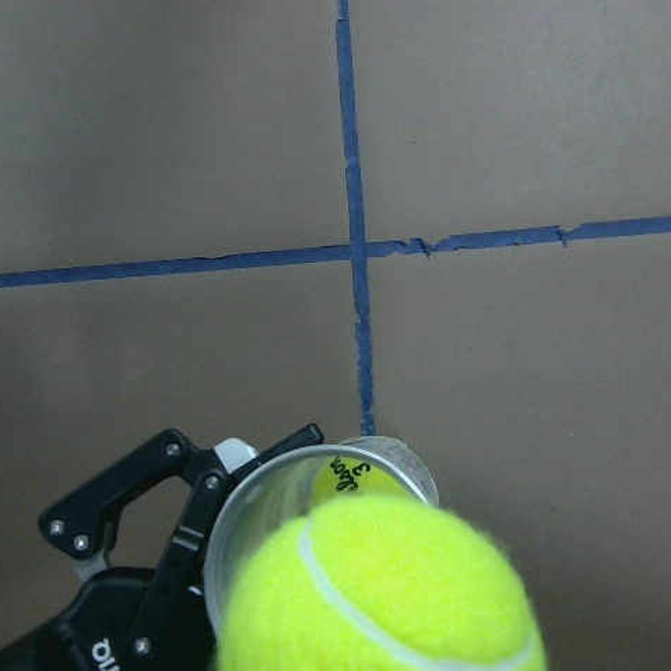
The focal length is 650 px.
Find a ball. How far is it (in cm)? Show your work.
Position in the image: (380, 593)
Endpoints: (236, 582), (522, 582)
Apparent size = 522 - 236 = 286 px
Physical size ≈ 6.7 cm
Distance = focal length · physical size / apparent size = 650 · 6.7 / 286 = 15.2 cm
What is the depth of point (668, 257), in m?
0.386
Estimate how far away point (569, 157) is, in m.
0.402
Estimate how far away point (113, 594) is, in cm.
21.4
